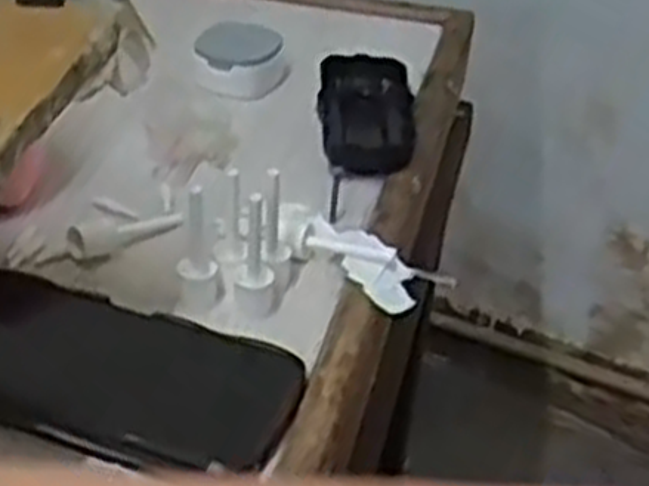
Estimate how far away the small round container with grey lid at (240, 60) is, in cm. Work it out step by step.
Opposite edges: (194, 60), (288, 60)
Physical size ≈ 6.0 cm
Size in pixels = 288 - 194 = 94 px
Focal length ≈ 1190 px
Depth = focal length · physical size / size in pixels = 1190 · 6.0 / 94 = 76.0 cm
